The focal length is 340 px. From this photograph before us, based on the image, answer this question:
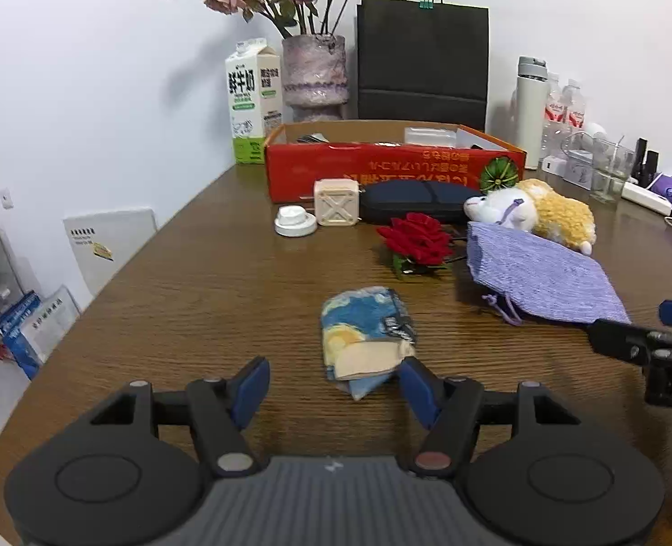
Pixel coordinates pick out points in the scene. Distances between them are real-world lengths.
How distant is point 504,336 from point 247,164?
0.521 m

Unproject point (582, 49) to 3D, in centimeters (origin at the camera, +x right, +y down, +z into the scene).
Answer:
(60.4, -55.6, 52.5)

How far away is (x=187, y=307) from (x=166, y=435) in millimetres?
108

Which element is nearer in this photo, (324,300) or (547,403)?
(547,403)

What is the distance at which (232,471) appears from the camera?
0.055 metres

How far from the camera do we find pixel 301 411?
0.159m

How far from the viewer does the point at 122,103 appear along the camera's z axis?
692mm

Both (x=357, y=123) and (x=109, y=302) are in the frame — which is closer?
(x=109, y=302)

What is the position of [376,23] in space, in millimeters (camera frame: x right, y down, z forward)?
(75, -466, 504)

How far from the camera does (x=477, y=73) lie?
0.525m

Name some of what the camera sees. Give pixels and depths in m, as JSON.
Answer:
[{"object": "dark blue case", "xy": [412, 197], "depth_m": 0.327}, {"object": "white round cap", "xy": [295, 220], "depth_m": 0.317}, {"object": "red cardboard box", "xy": [385, 170], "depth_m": 0.373}, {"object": "beige cube", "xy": [337, 202], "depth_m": 0.324}, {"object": "black paper bag", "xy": [423, 61], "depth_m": 0.534}, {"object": "milk carton", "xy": [251, 102], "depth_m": 0.514}]

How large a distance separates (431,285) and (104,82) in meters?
0.975

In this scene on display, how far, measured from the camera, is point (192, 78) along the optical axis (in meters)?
0.665

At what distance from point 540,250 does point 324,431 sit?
216 millimetres

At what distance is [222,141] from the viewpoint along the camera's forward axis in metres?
0.752

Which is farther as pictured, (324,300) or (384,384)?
(324,300)

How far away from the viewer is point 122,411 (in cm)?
7.6

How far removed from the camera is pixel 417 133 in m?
0.505
